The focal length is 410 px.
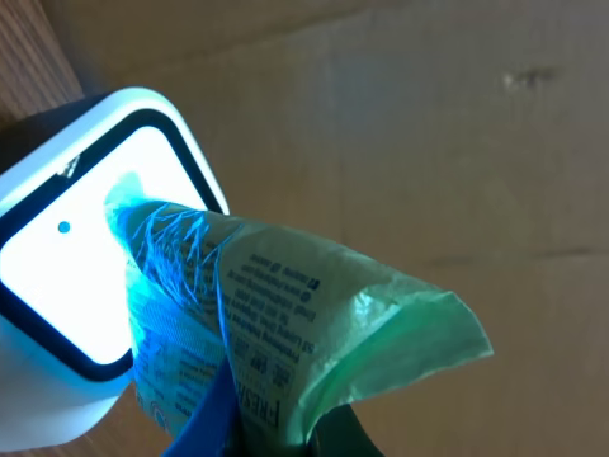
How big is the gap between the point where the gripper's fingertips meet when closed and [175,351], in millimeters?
30

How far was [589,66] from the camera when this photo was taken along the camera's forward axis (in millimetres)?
188

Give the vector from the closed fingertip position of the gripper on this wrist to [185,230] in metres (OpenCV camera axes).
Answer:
(-0.025, -0.034, 0.008)

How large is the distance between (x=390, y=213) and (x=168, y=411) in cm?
16.9

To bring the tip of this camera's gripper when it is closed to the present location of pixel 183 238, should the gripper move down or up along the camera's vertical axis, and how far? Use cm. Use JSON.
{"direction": "up", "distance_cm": 3.2}

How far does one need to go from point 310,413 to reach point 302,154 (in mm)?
180

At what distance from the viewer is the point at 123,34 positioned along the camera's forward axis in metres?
0.216

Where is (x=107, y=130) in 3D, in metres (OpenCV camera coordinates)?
(-0.063, -0.031, 0.127)

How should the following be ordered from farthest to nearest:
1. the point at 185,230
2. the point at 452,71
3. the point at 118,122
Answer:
the point at 452,71 → the point at 118,122 → the point at 185,230

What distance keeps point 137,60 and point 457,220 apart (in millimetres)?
199

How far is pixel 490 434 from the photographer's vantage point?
308 millimetres

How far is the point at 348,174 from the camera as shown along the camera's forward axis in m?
0.233

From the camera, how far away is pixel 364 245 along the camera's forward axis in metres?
0.252

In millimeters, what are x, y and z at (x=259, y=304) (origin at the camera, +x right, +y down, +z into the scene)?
(-8, 14, 76)

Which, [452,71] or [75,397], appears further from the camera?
[452,71]

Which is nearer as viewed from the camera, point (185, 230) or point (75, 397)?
point (185, 230)

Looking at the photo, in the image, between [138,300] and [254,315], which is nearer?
[254,315]

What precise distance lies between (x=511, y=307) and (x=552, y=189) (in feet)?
0.255

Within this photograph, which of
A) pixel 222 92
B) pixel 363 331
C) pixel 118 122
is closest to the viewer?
pixel 363 331

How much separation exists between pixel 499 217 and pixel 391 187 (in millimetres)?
61

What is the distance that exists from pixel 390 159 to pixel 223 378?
0.172 m

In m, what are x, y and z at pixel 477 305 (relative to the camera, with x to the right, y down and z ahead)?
(0.106, 0.047, 0.259)

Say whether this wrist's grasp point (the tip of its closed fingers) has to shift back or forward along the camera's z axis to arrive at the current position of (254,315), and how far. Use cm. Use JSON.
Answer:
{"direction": "back", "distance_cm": 1.9}

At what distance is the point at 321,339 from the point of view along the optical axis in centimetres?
6.7

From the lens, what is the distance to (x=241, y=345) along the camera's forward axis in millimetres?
75

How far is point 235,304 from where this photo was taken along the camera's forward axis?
0.079m

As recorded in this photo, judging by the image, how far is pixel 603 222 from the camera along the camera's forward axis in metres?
0.222
